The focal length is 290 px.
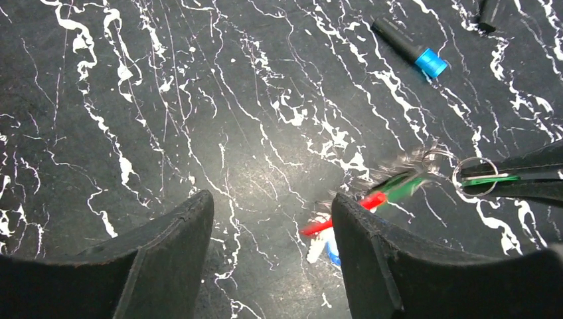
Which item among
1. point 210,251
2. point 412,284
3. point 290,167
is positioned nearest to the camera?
point 412,284

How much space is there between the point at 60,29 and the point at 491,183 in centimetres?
42.8

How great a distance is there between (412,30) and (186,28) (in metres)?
0.289

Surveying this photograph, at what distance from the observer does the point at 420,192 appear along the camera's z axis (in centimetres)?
32.5

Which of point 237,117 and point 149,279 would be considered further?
point 237,117

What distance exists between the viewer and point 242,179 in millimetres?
305

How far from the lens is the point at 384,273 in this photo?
78 millimetres

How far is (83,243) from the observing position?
273mm

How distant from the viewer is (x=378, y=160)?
328mm

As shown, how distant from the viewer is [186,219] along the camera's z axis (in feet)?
0.337

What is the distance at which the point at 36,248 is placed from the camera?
267 mm

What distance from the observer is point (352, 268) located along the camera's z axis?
0.354 feet

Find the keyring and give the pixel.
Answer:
(473, 175)

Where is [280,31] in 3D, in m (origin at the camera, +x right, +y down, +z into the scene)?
(0.005, -0.160, 0.352)

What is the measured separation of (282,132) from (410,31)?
0.740 ft

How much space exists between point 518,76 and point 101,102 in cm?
52.1

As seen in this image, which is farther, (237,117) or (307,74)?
(307,74)

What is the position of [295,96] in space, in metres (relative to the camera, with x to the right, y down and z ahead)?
(0.023, -0.077, 0.334)
